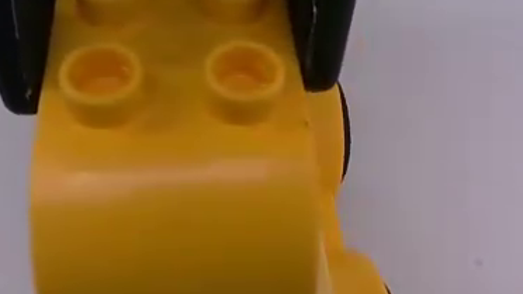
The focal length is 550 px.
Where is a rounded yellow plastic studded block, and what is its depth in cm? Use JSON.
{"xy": [176, 170], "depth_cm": 6.0}
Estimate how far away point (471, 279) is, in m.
0.122
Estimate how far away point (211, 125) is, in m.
0.063
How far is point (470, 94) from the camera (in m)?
0.148
